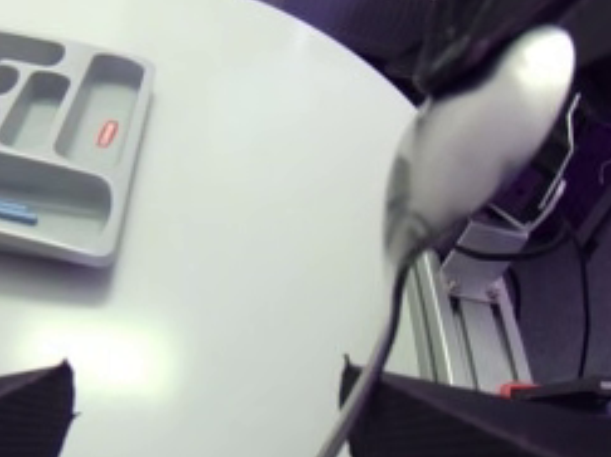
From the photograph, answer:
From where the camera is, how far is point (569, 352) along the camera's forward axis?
1552mm

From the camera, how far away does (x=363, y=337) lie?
0.44m

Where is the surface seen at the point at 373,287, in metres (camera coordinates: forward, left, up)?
(0.479, -0.058, -0.050)

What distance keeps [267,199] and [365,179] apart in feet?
0.40

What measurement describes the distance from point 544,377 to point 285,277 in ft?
4.17

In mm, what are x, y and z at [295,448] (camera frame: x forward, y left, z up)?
(355, 3, -144)

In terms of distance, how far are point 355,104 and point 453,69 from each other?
63.4cm

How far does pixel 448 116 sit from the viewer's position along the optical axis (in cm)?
7.9

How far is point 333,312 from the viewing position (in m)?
0.45

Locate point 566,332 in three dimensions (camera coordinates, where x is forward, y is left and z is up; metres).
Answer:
(1.613, -0.817, -0.313)

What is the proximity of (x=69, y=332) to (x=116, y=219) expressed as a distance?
0.09 m

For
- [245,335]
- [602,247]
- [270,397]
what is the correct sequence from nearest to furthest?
[270,397] < [245,335] < [602,247]

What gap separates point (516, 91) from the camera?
0.07 metres

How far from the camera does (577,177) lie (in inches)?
69.51

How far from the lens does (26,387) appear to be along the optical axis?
8.2 centimetres

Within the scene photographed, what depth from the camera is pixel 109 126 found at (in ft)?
1.69

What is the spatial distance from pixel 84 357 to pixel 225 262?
5.56 inches

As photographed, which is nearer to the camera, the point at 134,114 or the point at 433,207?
the point at 433,207

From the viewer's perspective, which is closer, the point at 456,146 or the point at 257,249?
the point at 456,146

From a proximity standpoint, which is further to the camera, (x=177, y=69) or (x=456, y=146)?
(x=177, y=69)

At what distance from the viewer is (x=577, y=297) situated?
5.726 ft

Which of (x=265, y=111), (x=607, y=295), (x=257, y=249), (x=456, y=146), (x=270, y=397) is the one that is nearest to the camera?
(x=456, y=146)

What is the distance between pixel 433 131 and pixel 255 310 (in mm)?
356
